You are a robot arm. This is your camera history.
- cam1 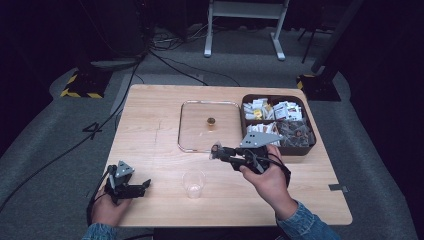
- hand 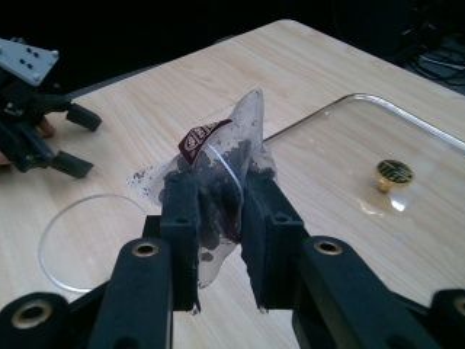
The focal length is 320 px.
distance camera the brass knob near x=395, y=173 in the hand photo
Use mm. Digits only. 303
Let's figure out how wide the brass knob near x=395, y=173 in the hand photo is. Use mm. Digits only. 34
